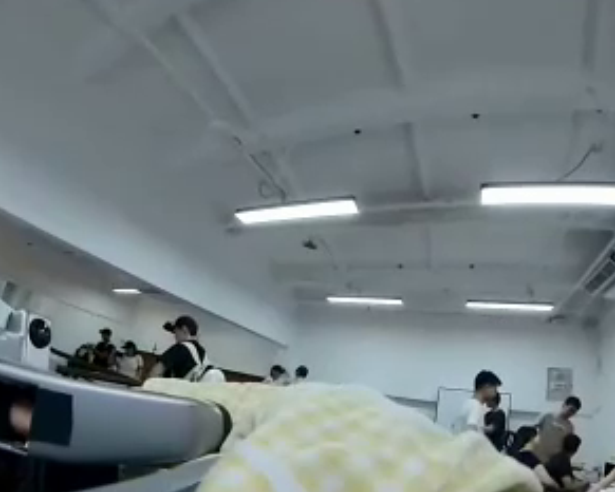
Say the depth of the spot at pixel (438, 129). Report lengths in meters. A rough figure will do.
The depth is 2.75 m.
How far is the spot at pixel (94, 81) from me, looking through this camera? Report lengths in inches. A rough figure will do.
Maybe 102 in.
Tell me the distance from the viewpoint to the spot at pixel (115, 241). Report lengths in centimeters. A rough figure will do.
Approximately 299 cm.
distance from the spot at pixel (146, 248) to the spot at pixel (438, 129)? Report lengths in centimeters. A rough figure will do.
It's about 320 cm.
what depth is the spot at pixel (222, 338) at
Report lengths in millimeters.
5772 mm from the camera.
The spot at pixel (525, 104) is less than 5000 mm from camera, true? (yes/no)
Yes
